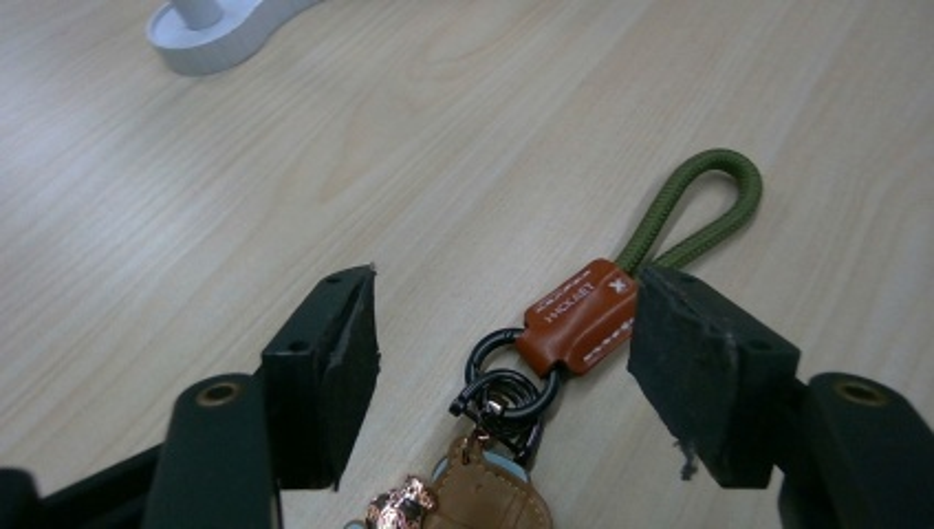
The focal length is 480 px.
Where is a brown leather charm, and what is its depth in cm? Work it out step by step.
Pixel: (578, 320)
Endpoints: (529, 362), (631, 281)
Apparent size = sqrt((631 - 529)^2 + (362 - 281)^2) = 130 px
Physical size: about 3.8 cm
Distance = focal length * physical size / apparent size = 480 * 3.8 / 130 = 14.0 cm
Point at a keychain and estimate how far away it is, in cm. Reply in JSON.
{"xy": [479, 494], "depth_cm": 12.1}
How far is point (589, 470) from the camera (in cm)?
12.5
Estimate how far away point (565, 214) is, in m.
0.169
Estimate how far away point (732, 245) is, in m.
0.155
